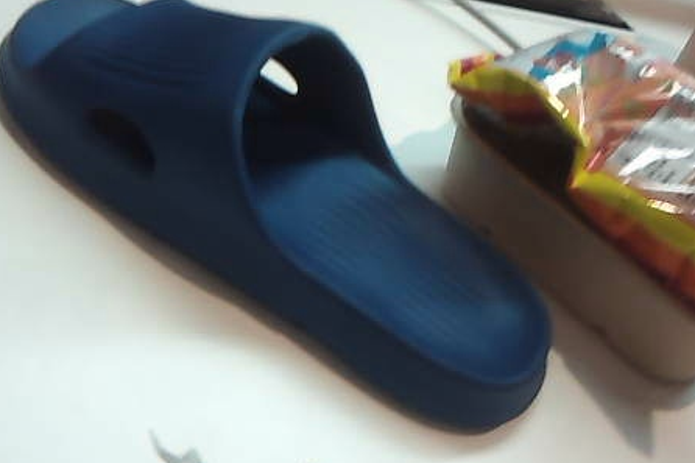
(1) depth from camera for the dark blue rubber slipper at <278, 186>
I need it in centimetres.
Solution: 29.1 centimeters
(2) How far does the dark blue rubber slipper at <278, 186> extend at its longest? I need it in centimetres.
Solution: 26.6 centimeters
